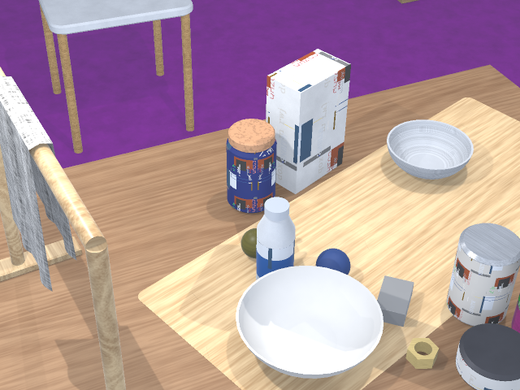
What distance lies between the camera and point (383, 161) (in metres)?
1.32

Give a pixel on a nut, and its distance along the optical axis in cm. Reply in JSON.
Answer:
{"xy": [419, 358], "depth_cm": 99.7}

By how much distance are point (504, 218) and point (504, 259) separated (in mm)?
241

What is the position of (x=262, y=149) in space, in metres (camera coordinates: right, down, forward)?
(0.003, -0.061, 1.152)

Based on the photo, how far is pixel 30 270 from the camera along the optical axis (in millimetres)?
1121

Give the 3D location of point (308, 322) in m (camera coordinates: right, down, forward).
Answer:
(0.059, 0.155, 1.056)

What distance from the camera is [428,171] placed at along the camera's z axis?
1242 mm

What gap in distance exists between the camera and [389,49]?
339.3 centimetres

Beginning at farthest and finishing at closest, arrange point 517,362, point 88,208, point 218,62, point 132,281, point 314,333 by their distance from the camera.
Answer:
point 218,62
point 88,208
point 132,281
point 314,333
point 517,362

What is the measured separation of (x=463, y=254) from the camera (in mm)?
1011

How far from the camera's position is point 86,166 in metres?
1.30

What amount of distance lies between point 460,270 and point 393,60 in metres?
2.39

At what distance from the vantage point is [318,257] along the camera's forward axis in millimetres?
1102

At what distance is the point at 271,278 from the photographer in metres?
1.06

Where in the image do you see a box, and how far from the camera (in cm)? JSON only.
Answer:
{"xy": [308, 117], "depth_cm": 118.8}

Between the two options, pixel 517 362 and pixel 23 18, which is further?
pixel 23 18

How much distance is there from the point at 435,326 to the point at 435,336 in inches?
0.67

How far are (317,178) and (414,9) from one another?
2560 mm

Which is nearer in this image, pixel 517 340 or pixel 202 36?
pixel 517 340
